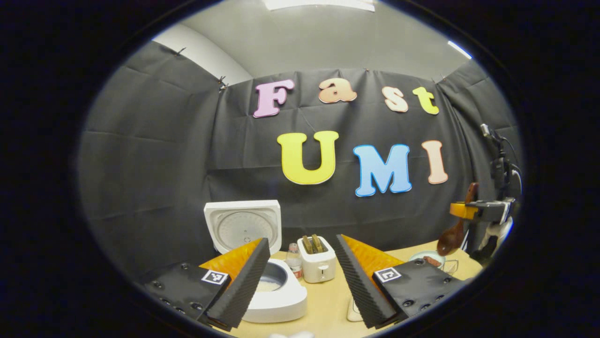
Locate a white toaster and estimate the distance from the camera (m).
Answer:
[318, 265], 0.485 m

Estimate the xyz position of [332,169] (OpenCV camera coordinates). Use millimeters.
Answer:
(183, -16, 862)

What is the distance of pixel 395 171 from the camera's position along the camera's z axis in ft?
2.612

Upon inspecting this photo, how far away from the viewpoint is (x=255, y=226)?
489 mm

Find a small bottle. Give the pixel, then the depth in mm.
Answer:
[294,260], 521 mm

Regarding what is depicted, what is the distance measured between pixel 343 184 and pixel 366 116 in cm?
52.3

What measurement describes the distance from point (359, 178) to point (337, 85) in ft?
2.489

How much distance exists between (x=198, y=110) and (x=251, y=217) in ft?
3.238

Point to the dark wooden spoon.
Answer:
(452,237)

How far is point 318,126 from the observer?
90.1cm

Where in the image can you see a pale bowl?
(425,257)

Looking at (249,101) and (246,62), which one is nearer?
(249,101)

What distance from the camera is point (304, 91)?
93.4 cm

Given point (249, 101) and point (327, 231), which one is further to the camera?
point (249, 101)

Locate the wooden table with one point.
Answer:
(328, 300)

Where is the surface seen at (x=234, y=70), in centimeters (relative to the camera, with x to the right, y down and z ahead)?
(-106.7, -184.6, 171.0)

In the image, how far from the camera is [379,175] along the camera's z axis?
0.816 metres

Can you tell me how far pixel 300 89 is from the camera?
0.940 metres

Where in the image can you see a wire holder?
[451, 266]

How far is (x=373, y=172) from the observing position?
82.4cm

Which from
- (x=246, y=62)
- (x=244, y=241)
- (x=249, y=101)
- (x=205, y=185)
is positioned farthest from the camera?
(x=246, y=62)

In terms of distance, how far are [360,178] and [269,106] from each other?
824 mm

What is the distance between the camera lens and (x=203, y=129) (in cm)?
89.4
